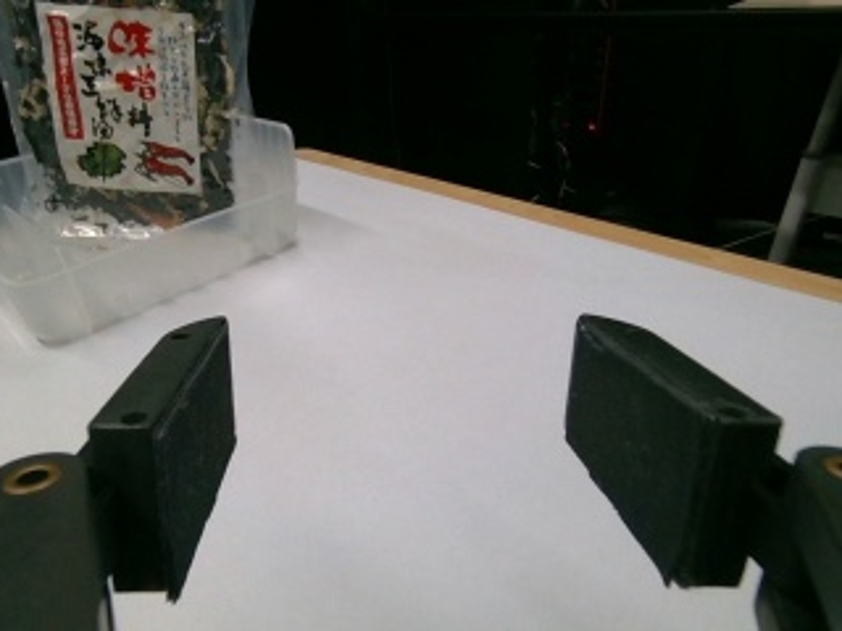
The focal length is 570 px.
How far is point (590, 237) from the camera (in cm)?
44.2
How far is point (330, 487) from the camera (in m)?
0.25
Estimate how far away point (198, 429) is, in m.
0.08
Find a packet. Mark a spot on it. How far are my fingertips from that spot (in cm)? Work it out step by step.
Where the fingertips would meet: at (396, 348), depth ≈ 11.2 cm
Packet: at (122, 72), depth ≈ 38.6 cm
Forward = object depth - fingertip depth = 38.6 - 11.2 = 27.4 cm
Right of the fingertips ≈ -16.4 cm
Down from the fingertips ≈ -17.1 cm
Distance = √(forward² + right² + down²) = √(27.4² + (-16.4)² + (-17.1)²) = 36.2 cm
